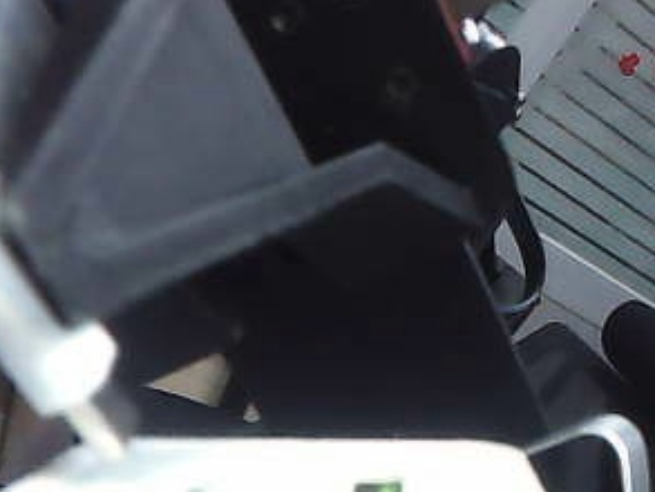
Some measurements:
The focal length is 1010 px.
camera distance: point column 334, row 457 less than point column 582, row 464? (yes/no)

Yes

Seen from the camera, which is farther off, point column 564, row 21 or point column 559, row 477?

Point column 564, row 21

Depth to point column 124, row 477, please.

About 9 centimeters

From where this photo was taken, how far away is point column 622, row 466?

About 16 centimeters

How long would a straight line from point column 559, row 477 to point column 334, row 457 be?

About 8 centimeters

